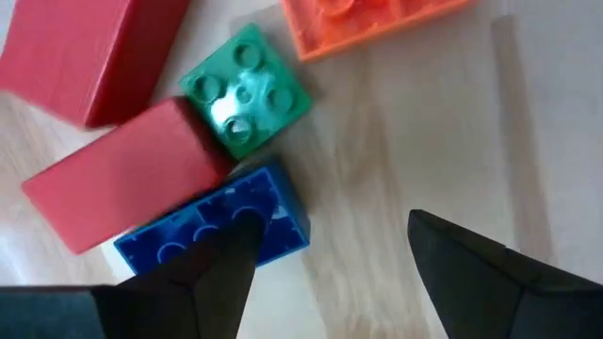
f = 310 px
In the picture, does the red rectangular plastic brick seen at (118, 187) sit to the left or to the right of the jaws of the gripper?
Left
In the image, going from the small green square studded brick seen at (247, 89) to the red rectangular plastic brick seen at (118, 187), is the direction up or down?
Down
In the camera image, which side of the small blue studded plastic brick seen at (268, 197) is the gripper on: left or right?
Right
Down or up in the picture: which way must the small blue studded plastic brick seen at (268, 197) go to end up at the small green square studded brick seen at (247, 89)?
Up
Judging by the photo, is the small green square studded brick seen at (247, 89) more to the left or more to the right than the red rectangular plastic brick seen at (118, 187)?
Right
